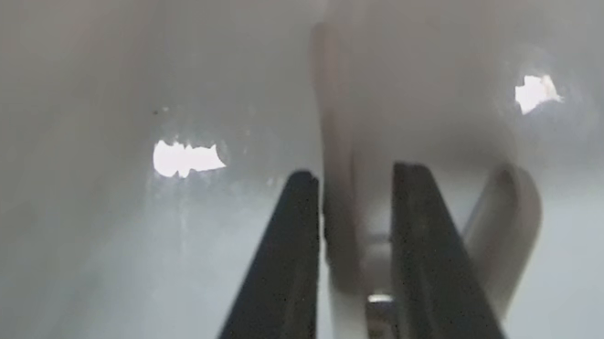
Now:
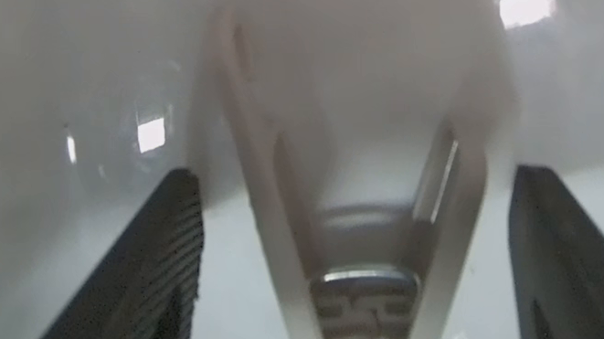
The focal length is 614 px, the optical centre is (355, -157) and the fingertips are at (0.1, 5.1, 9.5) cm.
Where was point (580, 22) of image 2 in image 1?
out of view
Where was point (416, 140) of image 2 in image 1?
[466, 179]
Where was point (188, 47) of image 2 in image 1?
[275, 58]
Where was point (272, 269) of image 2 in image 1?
[334, 277]
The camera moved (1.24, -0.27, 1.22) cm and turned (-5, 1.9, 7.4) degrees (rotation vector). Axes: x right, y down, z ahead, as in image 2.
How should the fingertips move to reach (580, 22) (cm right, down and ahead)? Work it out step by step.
Match in image 1: out of view, so can't triangulate
Depth ≈ 9.5 cm
Right of the camera ≈ 3.5 cm
Down from the camera ≈ 2.6 cm
Offset = (right, down, depth) − fingertips = (3.5, 2.6, 9.5) − (0.1, 5.1, 9.5) = (3.4, -2.5, 0.0) cm
Is that point where the fingertips would close? no
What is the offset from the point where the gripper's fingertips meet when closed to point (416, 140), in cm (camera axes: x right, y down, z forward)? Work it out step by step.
Match in image 1: (466, 179)
Lens distortion: small
Without the rotation = (466, 179) rotated by (5, -1.9, -7.4) degrees = (478, 96)
Disparity in x = 478 − 416 = 62 px
Pixels from centre = 478 − 355 = 123 px
Depth = (focal length × move right − pixels from centre × move ahead) / disparity = (614 × 1.24 − 123 × 1.22) / 62 = (761.36 − 150.06) / 62 = 611.3 / 62 = 9.9 cm
Right of the camera ≈ 1.0 cm
Down from the camera ≈ 4.4 cm
Offset = (right, down, depth) − fingertips = (1.0, 4.4, 9.9) − (0.1, 5.1, 9.5) = (0.9, -0.7, 0.4) cm
Is that point where the fingertips would close? maybe
